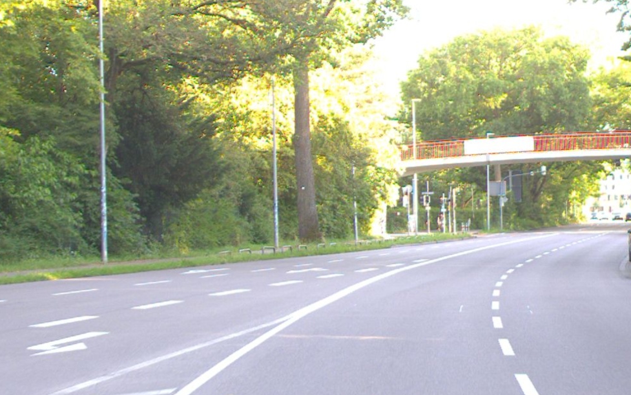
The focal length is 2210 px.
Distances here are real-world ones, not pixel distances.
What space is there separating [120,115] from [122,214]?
13.7ft

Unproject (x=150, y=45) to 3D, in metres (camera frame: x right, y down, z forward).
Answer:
(-5.28, -4.85, 71.47)

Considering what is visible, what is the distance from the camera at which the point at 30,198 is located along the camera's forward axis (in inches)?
2556

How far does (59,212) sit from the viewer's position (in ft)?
220

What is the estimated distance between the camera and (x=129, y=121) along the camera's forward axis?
72.2 meters

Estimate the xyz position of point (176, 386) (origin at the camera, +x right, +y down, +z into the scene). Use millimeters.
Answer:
(-1269, 1712, 20236)

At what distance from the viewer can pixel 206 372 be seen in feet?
72.5

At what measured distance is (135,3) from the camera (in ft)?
247

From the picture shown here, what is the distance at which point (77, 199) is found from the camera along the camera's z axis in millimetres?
69222

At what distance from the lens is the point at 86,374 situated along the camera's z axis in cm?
2186

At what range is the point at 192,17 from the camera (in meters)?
71.1

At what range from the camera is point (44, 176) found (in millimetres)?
63983

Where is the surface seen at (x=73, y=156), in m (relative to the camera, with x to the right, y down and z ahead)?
(-7.62, -1.30, 70.22)
